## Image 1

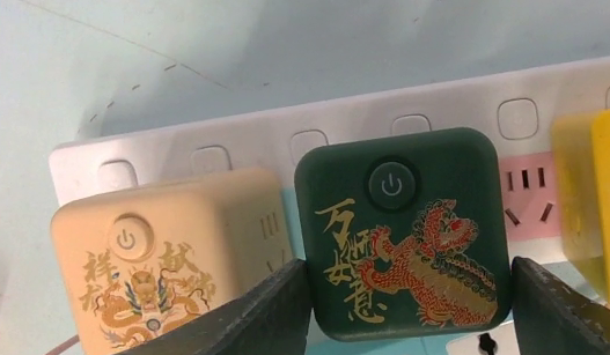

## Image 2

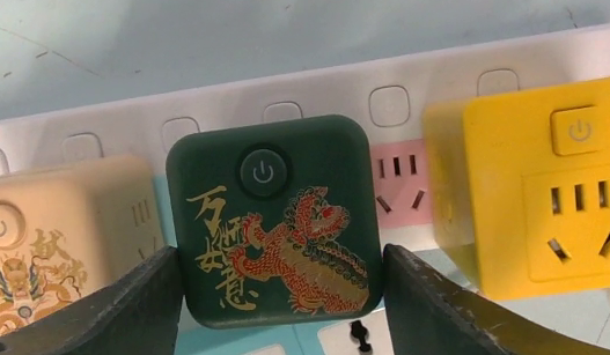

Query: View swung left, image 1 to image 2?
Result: no
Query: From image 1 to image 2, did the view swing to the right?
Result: yes
